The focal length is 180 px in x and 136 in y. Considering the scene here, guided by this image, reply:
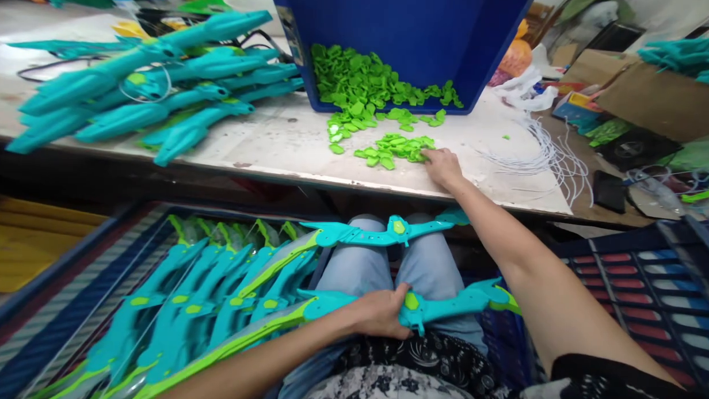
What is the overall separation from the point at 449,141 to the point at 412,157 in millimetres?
157

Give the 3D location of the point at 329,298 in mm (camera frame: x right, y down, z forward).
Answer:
(-42, 238, 360)

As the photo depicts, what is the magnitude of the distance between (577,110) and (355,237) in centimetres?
90.2

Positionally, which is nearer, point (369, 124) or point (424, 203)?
point (369, 124)

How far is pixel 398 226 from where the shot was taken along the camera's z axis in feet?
1.328

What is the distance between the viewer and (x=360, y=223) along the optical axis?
474 mm

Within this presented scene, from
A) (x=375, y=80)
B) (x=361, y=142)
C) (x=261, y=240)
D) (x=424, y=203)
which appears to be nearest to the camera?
(x=361, y=142)

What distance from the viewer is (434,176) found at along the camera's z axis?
348mm

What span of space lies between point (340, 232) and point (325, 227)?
0.041 m

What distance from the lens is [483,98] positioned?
56.1 cm

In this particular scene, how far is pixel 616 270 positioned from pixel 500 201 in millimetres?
294

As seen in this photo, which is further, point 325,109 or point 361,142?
point 325,109

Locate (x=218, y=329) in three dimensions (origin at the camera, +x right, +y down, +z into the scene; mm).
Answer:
(-353, 467, 621)

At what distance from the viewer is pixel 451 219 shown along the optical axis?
41.1cm

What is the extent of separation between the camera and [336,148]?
44.5 centimetres

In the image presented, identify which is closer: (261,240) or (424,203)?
(261,240)

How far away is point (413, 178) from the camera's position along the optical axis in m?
0.385

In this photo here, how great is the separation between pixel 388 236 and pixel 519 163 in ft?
1.380

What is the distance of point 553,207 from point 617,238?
177mm

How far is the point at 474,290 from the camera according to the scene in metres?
0.323

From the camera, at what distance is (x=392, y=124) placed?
0.492 metres

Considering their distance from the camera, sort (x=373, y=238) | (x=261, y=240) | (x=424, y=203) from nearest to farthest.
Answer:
(x=373, y=238)
(x=261, y=240)
(x=424, y=203)

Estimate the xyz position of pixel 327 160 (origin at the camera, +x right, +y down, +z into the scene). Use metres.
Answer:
(-0.053, -0.112, 0.432)
